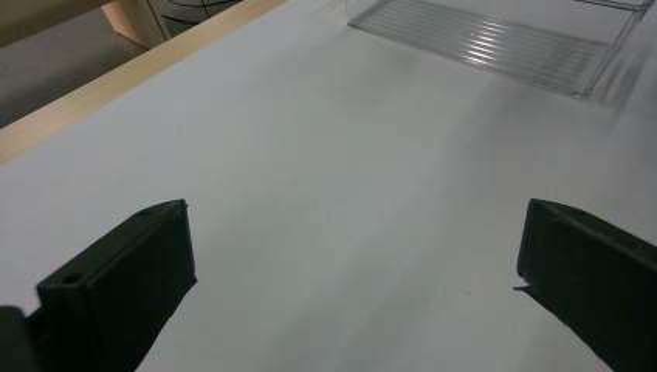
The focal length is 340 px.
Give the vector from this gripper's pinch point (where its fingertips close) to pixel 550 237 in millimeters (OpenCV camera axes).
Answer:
(44, 5, -33)

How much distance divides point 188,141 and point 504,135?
0.856 feet

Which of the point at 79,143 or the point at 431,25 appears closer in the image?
the point at 79,143

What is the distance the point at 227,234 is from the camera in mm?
227

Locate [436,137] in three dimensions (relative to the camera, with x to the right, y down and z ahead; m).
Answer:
(0.086, -0.040, 0.270)

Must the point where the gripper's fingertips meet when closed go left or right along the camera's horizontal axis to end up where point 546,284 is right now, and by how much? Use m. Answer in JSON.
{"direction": "right", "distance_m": 0.045}

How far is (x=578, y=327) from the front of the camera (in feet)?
0.246

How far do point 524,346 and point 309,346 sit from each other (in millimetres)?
112

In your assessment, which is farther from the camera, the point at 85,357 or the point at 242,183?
the point at 242,183

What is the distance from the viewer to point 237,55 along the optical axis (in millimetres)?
368

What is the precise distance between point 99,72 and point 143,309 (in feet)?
6.485

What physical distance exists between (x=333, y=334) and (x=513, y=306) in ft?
0.331

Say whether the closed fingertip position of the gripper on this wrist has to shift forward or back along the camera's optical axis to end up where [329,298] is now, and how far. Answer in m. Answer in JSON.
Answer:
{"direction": "forward", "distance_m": 0.082}

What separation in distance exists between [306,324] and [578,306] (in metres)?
0.141

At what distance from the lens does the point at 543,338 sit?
17.4 cm

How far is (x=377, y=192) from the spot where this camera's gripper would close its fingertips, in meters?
0.129

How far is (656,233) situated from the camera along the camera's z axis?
206mm

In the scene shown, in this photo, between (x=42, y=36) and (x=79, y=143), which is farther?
(x=42, y=36)

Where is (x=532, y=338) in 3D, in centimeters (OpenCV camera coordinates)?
(10.7, 8.0, 17.5)

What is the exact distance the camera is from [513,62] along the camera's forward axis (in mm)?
321

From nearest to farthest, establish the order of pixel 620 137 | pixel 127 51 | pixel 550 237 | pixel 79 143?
pixel 550 237 < pixel 620 137 < pixel 79 143 < pixel 127 51

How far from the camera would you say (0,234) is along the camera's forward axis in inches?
9.38

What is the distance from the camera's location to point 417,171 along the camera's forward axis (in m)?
0.250

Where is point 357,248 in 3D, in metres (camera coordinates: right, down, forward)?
(0.018, 0.040, 0.215)

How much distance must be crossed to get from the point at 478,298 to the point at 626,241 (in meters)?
0.136

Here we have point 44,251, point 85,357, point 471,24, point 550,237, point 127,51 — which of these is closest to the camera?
point 85,357

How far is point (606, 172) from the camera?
23.7 centimetres
